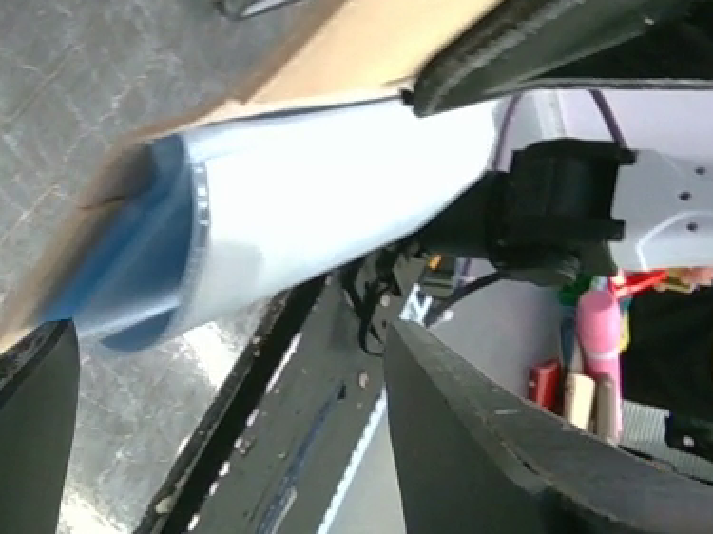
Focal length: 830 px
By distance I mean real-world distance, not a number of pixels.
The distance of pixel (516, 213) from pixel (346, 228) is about 40 cm.
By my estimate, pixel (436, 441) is 11 cm from the camera.
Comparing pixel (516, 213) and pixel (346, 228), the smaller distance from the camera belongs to pixel (346, 228).
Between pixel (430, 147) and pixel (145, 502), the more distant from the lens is pixel (145, 502).
